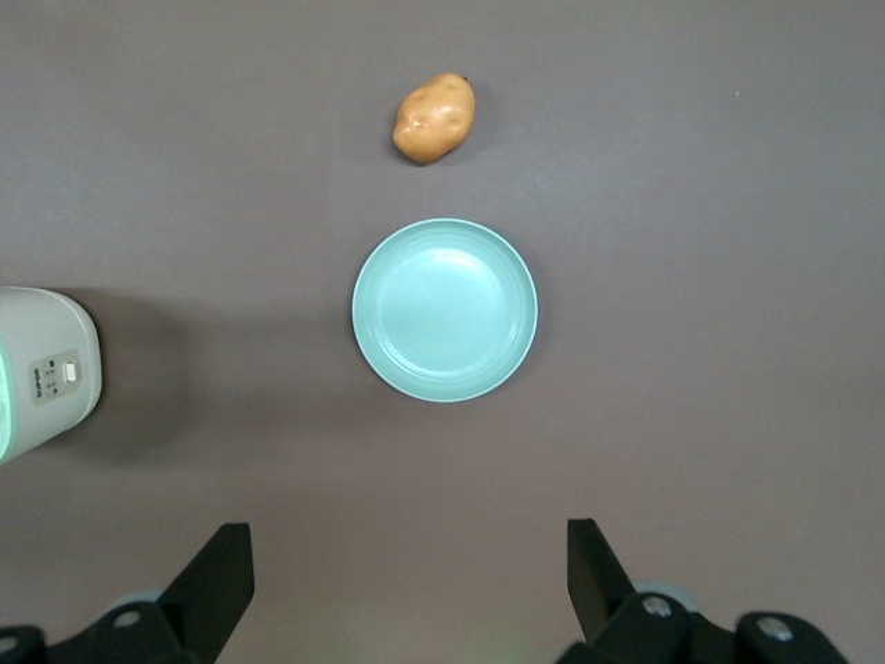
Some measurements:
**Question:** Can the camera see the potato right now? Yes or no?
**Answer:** Yes

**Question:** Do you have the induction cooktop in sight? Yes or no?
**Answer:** No

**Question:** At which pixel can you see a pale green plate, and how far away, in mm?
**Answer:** x=445, y=310, 583 millimetres

